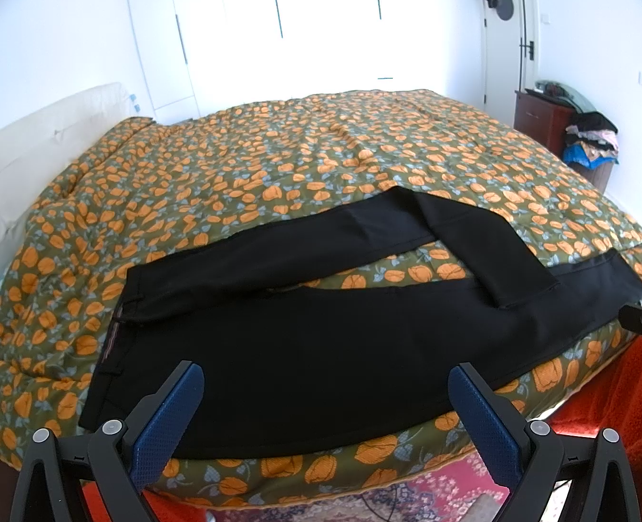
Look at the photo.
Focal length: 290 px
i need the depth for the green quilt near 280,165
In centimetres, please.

About 74.4 cm from the camera.

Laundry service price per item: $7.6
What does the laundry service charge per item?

The laundry service charges $7.6 per item.

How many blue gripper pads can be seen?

Two

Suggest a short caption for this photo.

Black trousers laid out on a bed

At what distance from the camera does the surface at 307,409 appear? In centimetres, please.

It's 26.7 cm away.

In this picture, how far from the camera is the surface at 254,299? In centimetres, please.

Close to 39.1 cm.

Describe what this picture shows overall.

A bedroom is seen from the foot or side of a bed, with a dark garment spread out over a leafy, floral-patterned cover. Two gripper jaws with blue pads reach in from the bottom edge. White cupboards, a door and a stack of folded fabric are in the background.

